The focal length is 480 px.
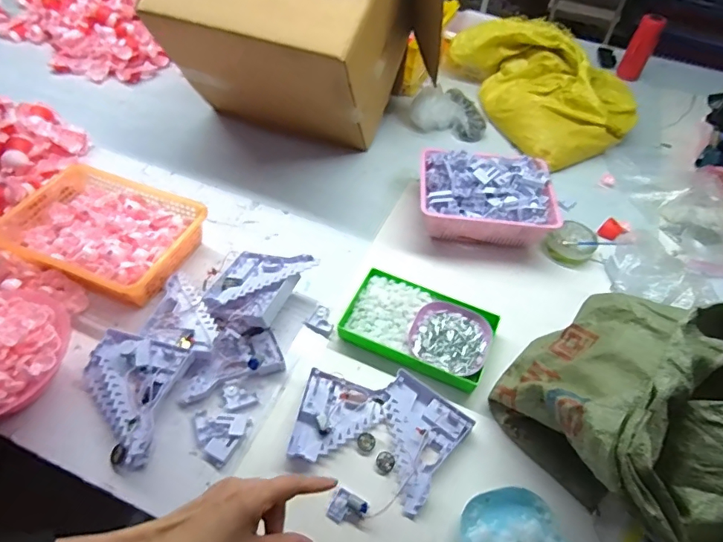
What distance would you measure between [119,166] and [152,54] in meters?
0.48

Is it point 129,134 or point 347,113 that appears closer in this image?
point 347,113

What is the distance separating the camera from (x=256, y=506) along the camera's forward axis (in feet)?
1.20

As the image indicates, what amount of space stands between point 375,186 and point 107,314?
0.60 meters

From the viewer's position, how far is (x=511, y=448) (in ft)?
2.29

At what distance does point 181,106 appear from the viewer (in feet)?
4.11

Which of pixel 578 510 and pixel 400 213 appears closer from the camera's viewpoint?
pixel 578 510

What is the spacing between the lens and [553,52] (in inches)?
48.76

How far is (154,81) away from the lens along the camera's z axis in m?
1.33

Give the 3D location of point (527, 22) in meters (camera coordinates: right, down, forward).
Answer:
(0.430, -0.644, 1.242)

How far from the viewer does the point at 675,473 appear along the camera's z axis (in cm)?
48.2

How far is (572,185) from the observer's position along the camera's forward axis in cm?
111.2

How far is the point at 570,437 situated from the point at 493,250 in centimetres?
47.7

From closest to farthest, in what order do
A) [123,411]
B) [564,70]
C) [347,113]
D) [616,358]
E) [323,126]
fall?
1. [616,358]
2. [123,411]
3. [347,113]
4. [323,126]
5. [564,70]

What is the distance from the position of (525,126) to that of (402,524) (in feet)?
3.10

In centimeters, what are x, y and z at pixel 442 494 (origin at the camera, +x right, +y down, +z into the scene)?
(11.0, 30.3, 64.1)

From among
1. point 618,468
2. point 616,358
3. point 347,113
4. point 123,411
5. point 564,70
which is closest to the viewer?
point 618,468

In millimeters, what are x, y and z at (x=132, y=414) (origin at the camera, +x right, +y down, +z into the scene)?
(-317, 199, 663)

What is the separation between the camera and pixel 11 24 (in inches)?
57.52

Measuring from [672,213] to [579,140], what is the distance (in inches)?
10.24

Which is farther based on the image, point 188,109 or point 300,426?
point 188,109

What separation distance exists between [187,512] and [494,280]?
2.350 ft

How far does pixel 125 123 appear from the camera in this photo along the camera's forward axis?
1.20 m
